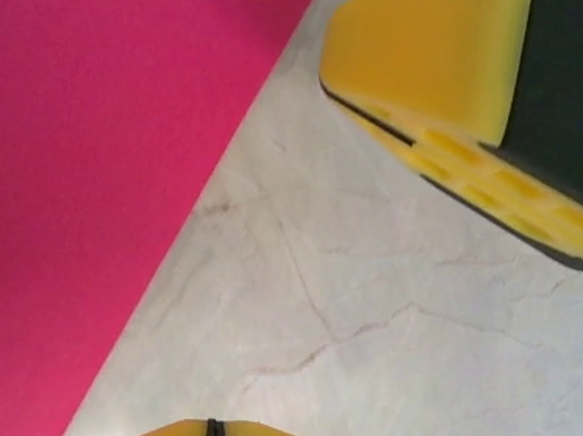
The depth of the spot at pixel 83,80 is 0.12 meters.
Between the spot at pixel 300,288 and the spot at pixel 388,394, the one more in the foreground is the spot at pixel 300,288.
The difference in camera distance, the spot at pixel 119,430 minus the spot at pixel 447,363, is -0.09 meters.
